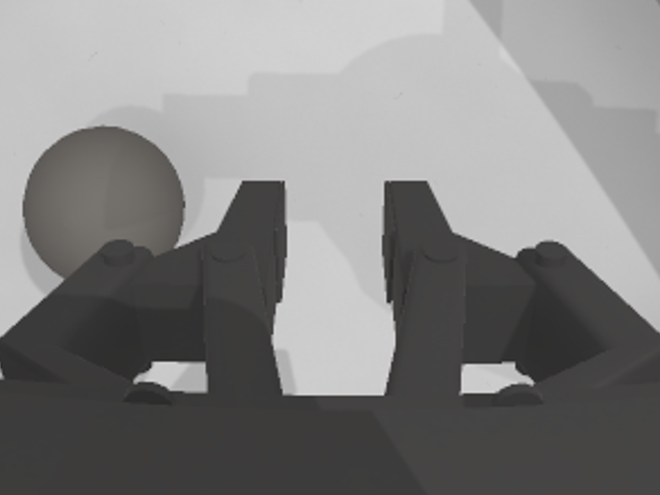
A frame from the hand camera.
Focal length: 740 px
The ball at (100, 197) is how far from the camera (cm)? 16.7 cm.
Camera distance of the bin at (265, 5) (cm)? 19.2 cm.
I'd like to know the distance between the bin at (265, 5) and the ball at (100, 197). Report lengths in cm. 7.0 cm.
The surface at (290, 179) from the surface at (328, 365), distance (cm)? 5.5 cm.
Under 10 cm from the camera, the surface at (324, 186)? No.
